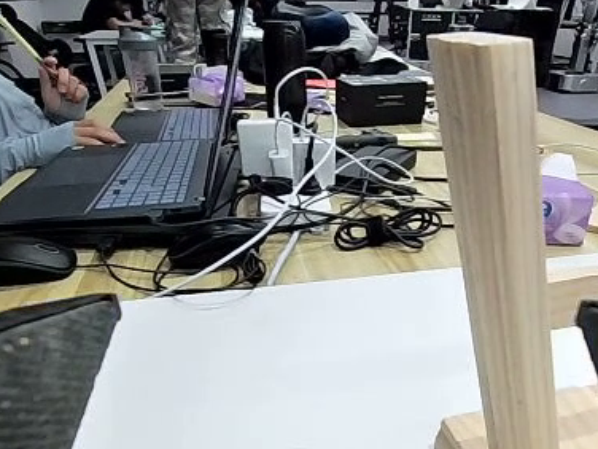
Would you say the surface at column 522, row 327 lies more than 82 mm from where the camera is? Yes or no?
Yes.
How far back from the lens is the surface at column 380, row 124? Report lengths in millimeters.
1181 mm.
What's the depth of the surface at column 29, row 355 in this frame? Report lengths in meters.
0.073 m.
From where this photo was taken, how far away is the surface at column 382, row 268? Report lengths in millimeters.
535 mm.
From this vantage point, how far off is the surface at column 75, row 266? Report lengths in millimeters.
558 mm.
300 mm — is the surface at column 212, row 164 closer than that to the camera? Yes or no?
No.
